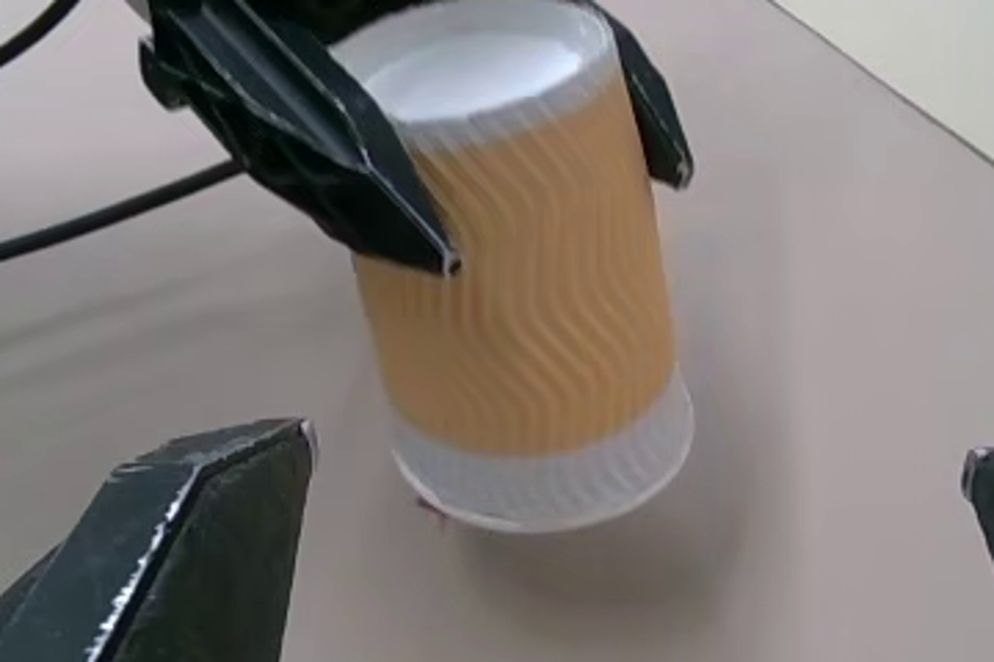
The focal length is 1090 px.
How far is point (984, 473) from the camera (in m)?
0.102
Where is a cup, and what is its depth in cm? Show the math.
Location: (542, 412)
Endpoints: (363, 291), (658, 236)
Size in pixels = √((658 − 363)² + (291 − 236)²) = 300 px
Physical size ≈ 6.0 cm
Depth = focal length × physical size ÷ size in pixels = 1090 × 6.0 ÷ 300 = 21.8 cm
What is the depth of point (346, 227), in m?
0.177
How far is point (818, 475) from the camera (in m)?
0.274
